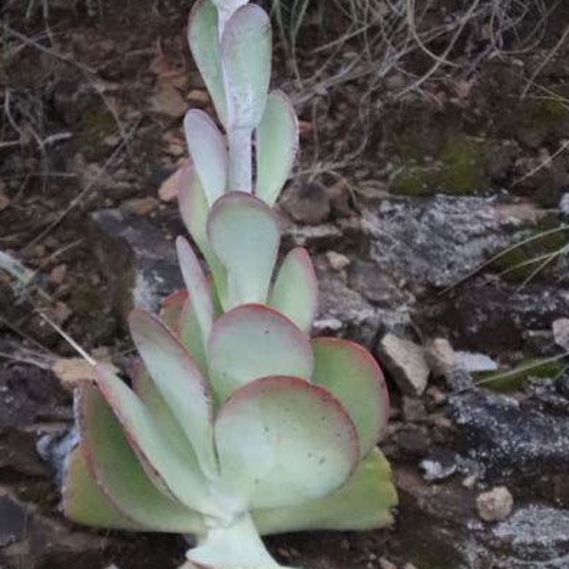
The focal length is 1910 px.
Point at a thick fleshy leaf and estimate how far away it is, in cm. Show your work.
Location: (178, 383)
Edges: (141, 310), (217, 472)
Size in pixels = sqrt((217 - 141)^2 + (472 - 310)^2) = 179 px
Real size ≈ 12.4 cm
Distance = focal length * real size / size in pixels = 1910 * 12.4 / 179 = 132.3 cm
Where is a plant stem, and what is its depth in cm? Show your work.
Location: (241, 159)
Edges: (240, 128), (241, 191)
Size in pixels = sqrt((241 - 240)^2 + (191 - 128)^2) = 63 px
Real size ≈ 4.4 cm
Distance = focal length * real size / size in pixels = 1910 * 4.4 / 63 = 133.4 cm
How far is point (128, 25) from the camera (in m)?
1.885
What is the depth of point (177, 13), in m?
1.888
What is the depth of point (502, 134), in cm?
174.0
